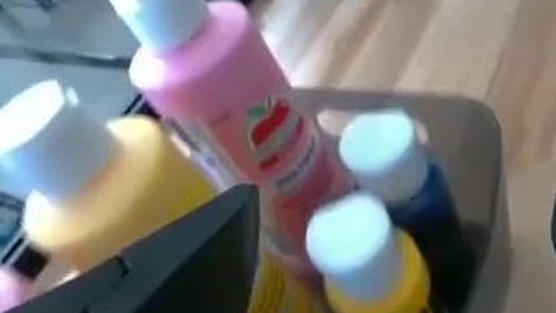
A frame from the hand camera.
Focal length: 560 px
Input: Fingertip proximity: the blue bottle at <392, 165> or the white cap at <157, 0>? Tell me briefly.
Output: Pretty sure it's the blue bottle.
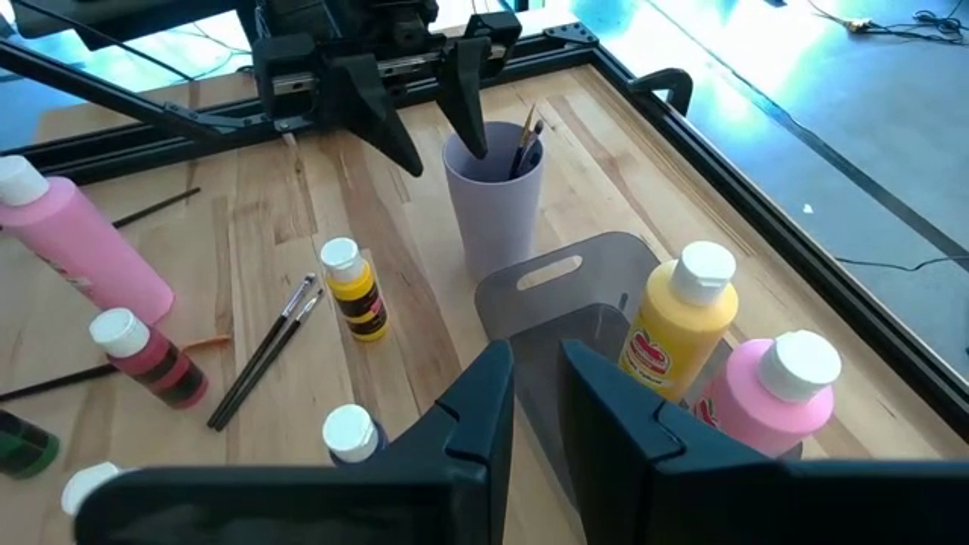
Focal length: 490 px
Input: Fingertip proximity: the yellow bottle at <688, 309> or the purple cup at <492, 199>? Tell me briefly.
Output: Pretty sure it's the yellow bottle.
